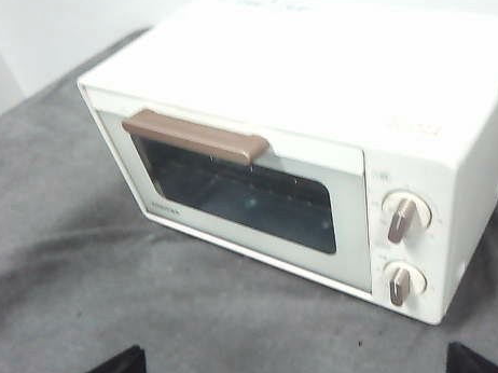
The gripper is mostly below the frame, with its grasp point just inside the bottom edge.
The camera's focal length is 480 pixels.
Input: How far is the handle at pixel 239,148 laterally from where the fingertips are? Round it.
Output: Left 4 centimetres
